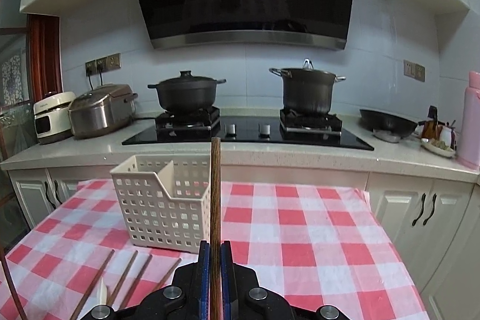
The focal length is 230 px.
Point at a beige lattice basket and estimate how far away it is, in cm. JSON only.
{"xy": [162, 193], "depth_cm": 32.4}
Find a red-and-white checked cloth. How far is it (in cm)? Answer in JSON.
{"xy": [317, 246], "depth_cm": 36.9}
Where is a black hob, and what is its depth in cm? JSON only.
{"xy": [325, 131], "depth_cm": 70.3}
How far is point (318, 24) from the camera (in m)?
0.700
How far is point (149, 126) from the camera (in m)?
0.932
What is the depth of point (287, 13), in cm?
69.4
